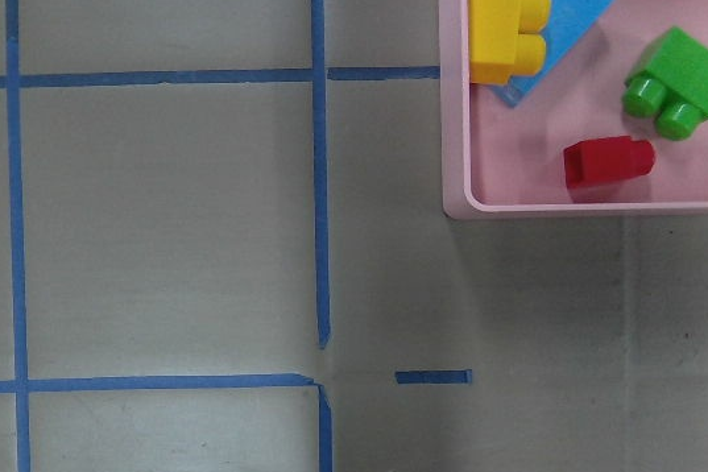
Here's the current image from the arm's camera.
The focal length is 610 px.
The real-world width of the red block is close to 35 mm.
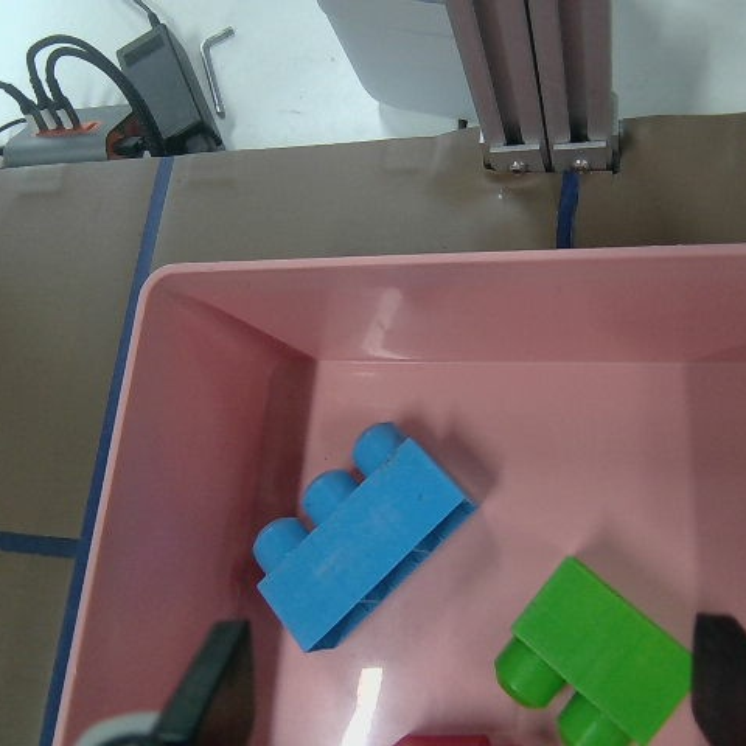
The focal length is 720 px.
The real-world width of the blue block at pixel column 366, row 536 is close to 60 mm.
